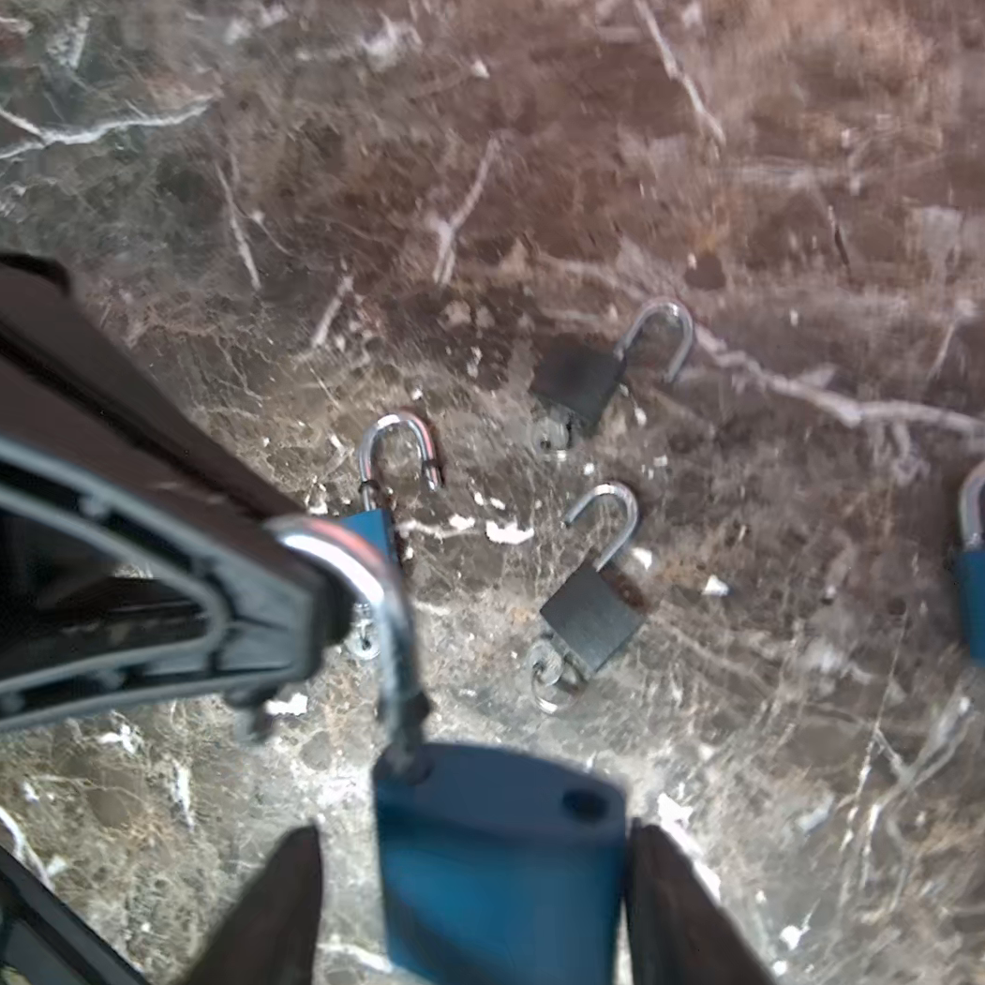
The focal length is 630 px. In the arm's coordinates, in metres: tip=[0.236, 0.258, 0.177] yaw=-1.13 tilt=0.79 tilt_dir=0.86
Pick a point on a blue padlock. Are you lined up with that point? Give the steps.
Blue padlock: at (501, 881)
Going straight down, the gripper lands at: (460, 860)
Offset right in the image: about 0.009 m
Offset up in the image: about 0.001 m
Image right, in the arm's axes = (cos(yaw), sin(yaw)) = (cos(-1.13), sin(-1.13)) = (0.427, -0.904)
Image up, in the arm's axes = (-sin(yaw), cos(yaw)) = (0.904, 0.427)
Move = offset right * image right + offset up * image up = 0.009 * (0.427, -0.904) + 0.001 * (0.904, 0.427) = (0.005, -0.008) m
New position = tip + move = (0.236, 0.258) + (0.005, -0.008) = (0.241, 0.250) m
Length of the move = sqrt(0.005^2 + (-0.008)^2) = 0.009 m
Lined up (within 0.02 m)? 0.009 < 0.02, so yes
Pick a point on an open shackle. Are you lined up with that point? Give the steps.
Open shackle: at (389, 628)
Going straight down, the gripper lands at: (460, 860)
Offset right in the image: about -0.003 m
Offset up in the image: about 0.031 m
Image right, in the arm's axes = (cos(yaw), sin(yaw)) = (cos(-1.13), sin(-1.13)) = (0.427, -0.904)
Image up, in the arm's axes = (-sin(yaw), cos(yaw)) = (0.904, 0.427)
Move = offset right * image right + offset up * image up = -0.003 * (0.427, -0.904) + 0.031 * (0.904, 0.427) = (0.027, 0.016) m
New position = tip + move = (0.236, 0.258) + (0.027, 0.016) = (0.263, 0.274) m
Length of the move = sqrt(0.027^2 + 0.016^2) = 0.031 m
Lined up (within 0.02 m)? 0.031 >= 0.02, so no
